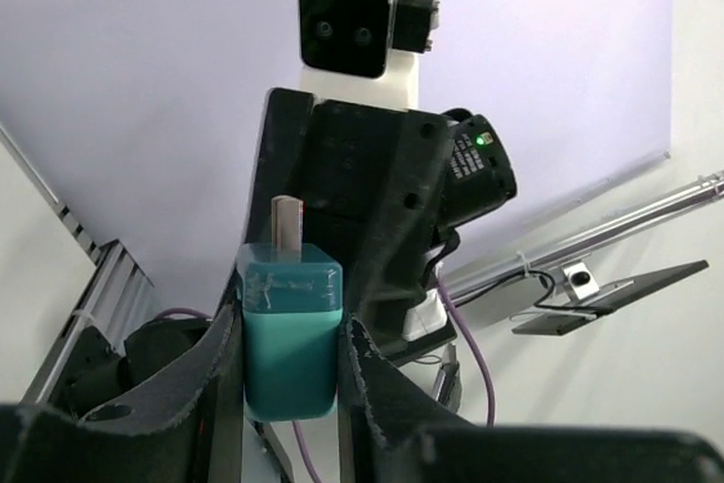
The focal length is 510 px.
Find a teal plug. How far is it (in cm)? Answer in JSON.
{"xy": [290, 290], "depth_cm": 12.9}
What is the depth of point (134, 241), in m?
0.737
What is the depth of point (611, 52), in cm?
72.5
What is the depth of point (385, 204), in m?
0.207
